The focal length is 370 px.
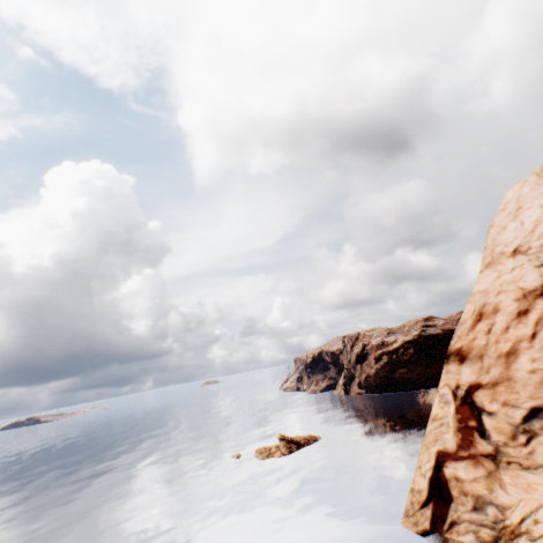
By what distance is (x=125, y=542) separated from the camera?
35453 mm

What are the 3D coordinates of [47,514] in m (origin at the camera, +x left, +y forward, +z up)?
(27.36, 48.53, -29.76)

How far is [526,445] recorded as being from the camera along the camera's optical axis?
95.3 feet

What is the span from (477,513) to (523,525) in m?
3.79

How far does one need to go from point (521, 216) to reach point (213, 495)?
44.5 m

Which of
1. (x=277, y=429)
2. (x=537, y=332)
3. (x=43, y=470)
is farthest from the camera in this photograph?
(x=43, y=470)

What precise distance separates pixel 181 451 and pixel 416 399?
46.2 meters

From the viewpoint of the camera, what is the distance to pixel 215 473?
169 ft

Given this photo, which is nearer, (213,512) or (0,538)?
(213,512)

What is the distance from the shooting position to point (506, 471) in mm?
27288

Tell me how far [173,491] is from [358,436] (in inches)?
1035

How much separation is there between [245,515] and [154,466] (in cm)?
3286

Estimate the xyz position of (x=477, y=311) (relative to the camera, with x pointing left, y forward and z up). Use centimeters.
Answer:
(-2049, 3598, -386)

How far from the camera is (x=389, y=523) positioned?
94.1 ft

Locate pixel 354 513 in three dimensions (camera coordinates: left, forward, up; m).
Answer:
(-6.96, 31.58, -19.98)

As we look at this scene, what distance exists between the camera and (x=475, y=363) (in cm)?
3460

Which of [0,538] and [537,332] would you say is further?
[0,538]

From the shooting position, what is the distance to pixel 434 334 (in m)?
77.5

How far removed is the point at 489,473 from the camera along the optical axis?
26924mm

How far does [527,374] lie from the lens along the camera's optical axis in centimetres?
3061

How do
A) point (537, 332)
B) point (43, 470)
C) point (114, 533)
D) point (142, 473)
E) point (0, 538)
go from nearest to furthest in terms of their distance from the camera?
point (537, 332)
point (114, 533)
point (0, 538)
point (142, 473)
point (43, 470)

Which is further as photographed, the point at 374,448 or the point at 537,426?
the point at 374,448

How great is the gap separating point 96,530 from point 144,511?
4822 mm
